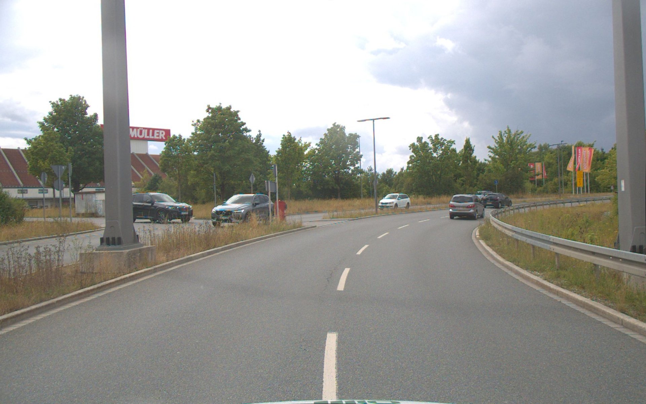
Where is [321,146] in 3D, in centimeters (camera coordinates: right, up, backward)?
(-85, 620, -6837)

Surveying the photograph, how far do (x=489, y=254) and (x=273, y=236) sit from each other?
26.8 feet

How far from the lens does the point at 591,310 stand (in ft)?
26.3

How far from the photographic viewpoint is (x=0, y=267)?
8157mm

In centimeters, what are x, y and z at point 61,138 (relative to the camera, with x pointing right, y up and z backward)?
(-2750, 590, -5596)

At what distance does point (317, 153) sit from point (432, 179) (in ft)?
56.3

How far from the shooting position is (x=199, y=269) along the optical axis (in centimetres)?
1130

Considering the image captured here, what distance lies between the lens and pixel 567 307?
8.28 metres

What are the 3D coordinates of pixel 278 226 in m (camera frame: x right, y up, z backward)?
(-2.05, -1.08, -22.55)

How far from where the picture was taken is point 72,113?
184ft

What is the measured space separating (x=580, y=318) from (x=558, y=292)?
2.14 metres

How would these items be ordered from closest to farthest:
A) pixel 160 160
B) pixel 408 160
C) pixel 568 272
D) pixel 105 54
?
pixel 568 272 < pixel 105 54 < pixel 160 160 < pixel 408 160

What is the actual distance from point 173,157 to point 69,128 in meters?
11.6

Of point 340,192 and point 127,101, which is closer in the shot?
point 127,101

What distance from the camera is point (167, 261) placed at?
40.9 feet

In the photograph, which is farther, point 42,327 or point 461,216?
point 461,216

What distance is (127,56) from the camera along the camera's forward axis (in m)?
12.1

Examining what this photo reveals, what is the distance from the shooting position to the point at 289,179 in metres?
60.7

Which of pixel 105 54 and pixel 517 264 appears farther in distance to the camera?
pixel 517 264

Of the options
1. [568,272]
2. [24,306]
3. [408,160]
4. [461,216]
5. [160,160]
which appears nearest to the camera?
[24,306]

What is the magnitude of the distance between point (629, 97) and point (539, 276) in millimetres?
3794

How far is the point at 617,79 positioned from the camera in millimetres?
11045

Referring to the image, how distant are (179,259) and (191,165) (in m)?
44.6
